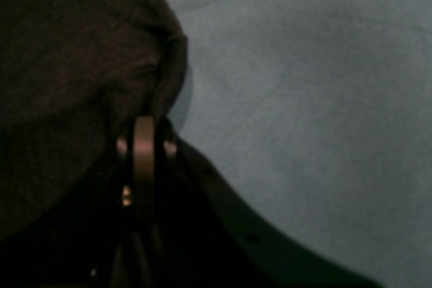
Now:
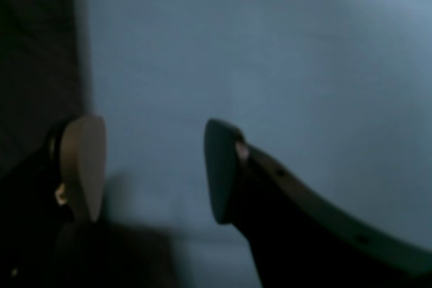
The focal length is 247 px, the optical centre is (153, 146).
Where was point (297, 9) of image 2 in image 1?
[428, 65]
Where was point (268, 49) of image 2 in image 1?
[410, 152]
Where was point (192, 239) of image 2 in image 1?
out of view
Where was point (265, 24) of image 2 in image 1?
[382, 110]
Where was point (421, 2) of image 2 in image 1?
out of view
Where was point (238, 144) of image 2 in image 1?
on the gripper
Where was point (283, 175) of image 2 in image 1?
on the gripper
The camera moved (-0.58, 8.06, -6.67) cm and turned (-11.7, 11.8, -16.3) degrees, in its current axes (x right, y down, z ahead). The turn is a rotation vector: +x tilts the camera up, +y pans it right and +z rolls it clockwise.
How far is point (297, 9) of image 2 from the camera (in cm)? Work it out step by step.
Match in image 1: (428, 65)
Lens distortion: too large to triangulate
Depth ≈ 19.1 cm
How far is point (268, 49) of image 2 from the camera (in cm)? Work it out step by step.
Match in image 1: (410, 152)
Lens distortion: too large to triangulate
Depth ≈ 18.7 cm
